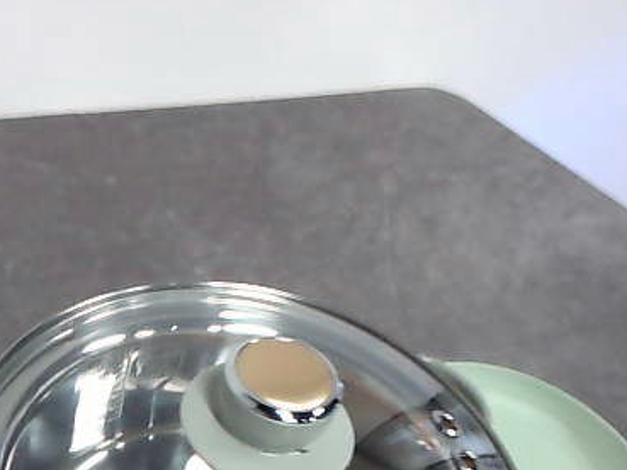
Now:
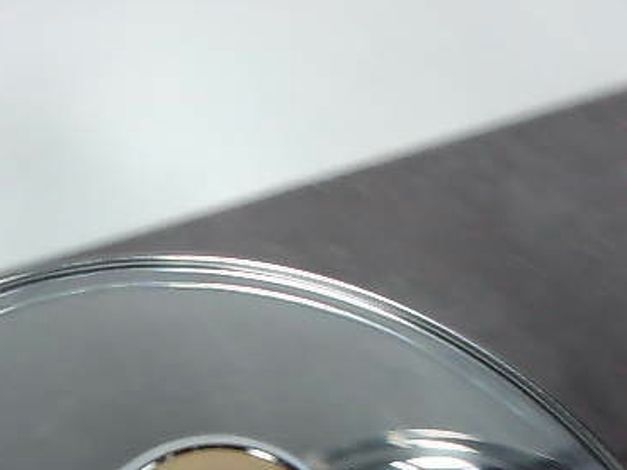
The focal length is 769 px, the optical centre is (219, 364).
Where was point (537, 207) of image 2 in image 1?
[296, 172]
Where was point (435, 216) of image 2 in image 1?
[204, 164]
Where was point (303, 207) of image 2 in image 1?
[70, 136]
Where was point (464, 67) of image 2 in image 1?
[238, 29]
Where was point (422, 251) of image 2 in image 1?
[191, 192]
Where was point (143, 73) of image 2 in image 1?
out of view
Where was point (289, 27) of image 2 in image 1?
out of view
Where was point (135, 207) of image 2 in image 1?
out of view
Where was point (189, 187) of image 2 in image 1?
out of view
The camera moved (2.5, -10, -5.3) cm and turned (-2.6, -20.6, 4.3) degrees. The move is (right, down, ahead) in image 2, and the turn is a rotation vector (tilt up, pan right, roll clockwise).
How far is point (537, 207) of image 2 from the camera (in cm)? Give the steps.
In image 1: (296, 172)
Lens distortion: small
Corrected for the turn = (296, 172) rotated by (2.6, 20.6, -4.3) degrees = (584, 94)
Parallax in y = 94 - 207 = -113 px
Pixels from centre = 94 - 364 = -270 px
Depth = (focal length × move down - pixels from centre × move ahead) / parallax = (769 × (-10) - (-270) × (-5.3)) / (-113) = (-7690 - 1431) / (-113) = -9121 / (-113) = 80.7 cm
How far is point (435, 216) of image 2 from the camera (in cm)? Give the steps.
In image 1: (204, 164)
Lens distortion: small
Corrected for the turn = (204, 164) rotated by (2.6, 20.6, -4.3) degrees = (475, 104)
Parallax in y = 104 - 216 = -112 px
Pixels from centre = 104 - 364 = -260 px
Depth = (focal length × move down - pixels from centre × move ahead) / parallax = (769 × (-10) - (-260) × (-5.3)) / (-112) = (-7690 - 1378) / (-112) = -9068 / (-112) = 81.0 cm
